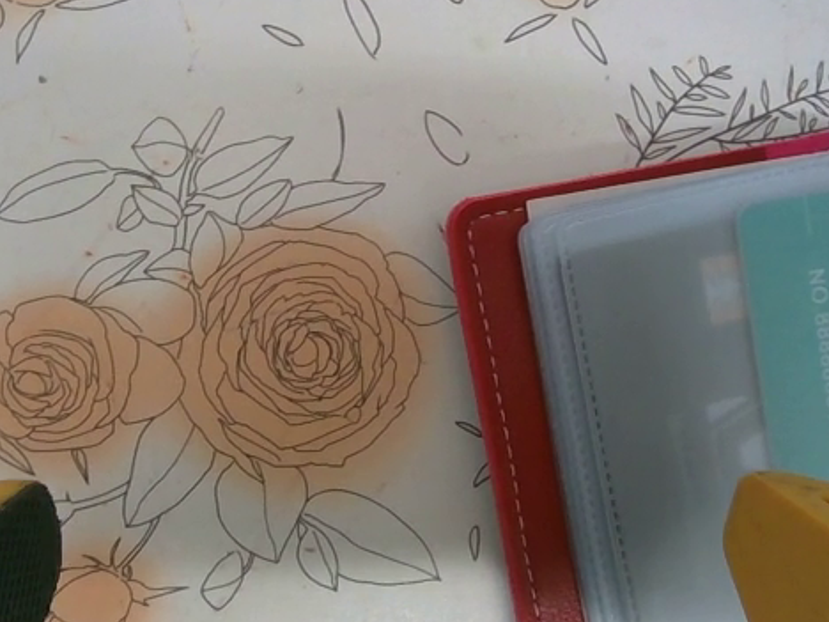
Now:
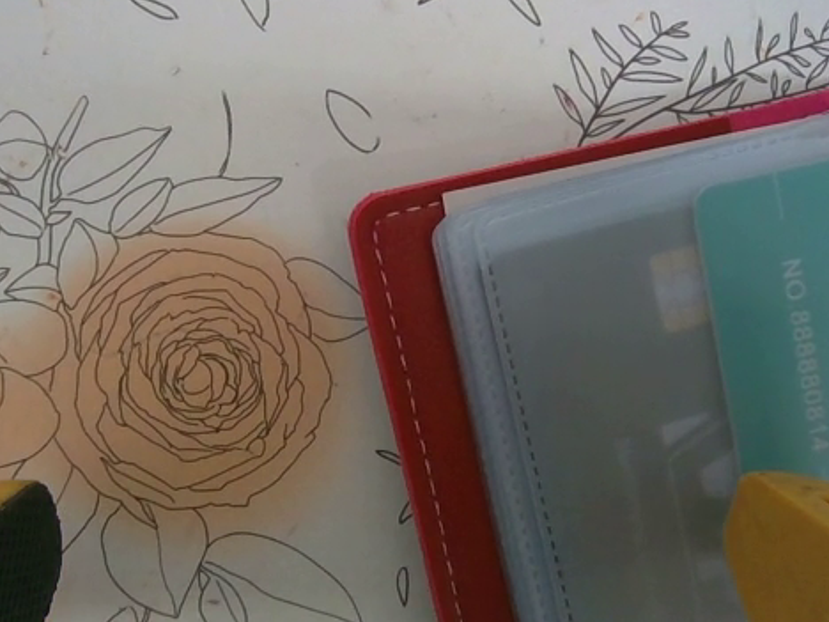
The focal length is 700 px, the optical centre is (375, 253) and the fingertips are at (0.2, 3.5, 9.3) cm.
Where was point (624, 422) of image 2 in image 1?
[675, 400]
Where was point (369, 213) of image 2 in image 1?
[465, 214]
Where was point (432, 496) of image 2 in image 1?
[509, 459]
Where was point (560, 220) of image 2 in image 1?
[626, 226]
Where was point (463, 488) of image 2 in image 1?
[535, 451]
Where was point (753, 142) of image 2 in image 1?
[788, 168]
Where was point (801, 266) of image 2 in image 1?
[825, 275]
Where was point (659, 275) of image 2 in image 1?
[708, 276]
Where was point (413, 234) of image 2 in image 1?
[502, 234]
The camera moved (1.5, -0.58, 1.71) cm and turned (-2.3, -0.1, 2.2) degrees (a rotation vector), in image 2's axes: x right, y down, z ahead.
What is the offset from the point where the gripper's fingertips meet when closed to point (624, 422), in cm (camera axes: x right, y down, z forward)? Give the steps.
Match in image 1: (675, 400)
Lens distortion: small
Without the rotation = (675, 400) rotated by (2.3, 0.1, -2.2) degrees = (679, 359)
Parallax in y = 359 - 422 = -63 px
Pixels from centre = 359 - 253 = 106 px
Depth = (focal length * move down - pixels from centre * move ahead) / parallax = (700 * (-0.58) - 106 * 1.71) / (-63) = (-406 - 181.26) / (-63) = -587.26 / (-63) = 9.3 cm
Right of the camera = (x - centre x) * depth / focal length = (624 - 375) * 9.3 / 700 = 3.3 cm
Down from the camera = (y - centre y) * depth / focal length = (422 - 253) * 9.3 / 700 = 2.2 cm
From the fingertips = (right, down, depth) - fingertips = (3.3, 2.2, 9.3) - (0.2, 3.5, 9.3) = (3.1, -1.3, 0.0) cm
Is that point where the fingertips would close? maybe
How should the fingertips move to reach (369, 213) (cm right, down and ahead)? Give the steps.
Match in image 1: (465, 214)
Lens distortion: small
Without the rotation = (465, 214) rotated by (2.3, 0.1, -2.2) degrees = (464, 182)
Parallax in x = 464 - 369 = 95 px
Pixels from centre = 464 - 375 = 89 px
Depth = (focal length * move right - pixels from centre * move ahead) / parallax = (700 * 1.5 - 89 * 1.71) / 95 = (1050 - 152.19) / 95 = 897.81 / 95 = 9.5 cm
Right of the camera = (x - centre x) * depth / focal length = (369 - 375) * 9.5 / 700 = -0.1 cm
Down from the camera = (y - centre y) * depth / focal length = (213 - 253) * 9.5 / 700 = -0.5 cm
From the fingertips = (right, down, depth) - fingertips = (-0.1, -0.5, 9.5) - (0.2, 3.5, 9.3) = (-0.3, -4.0, 0.2) cm
Is that point where the fingertips would close? no
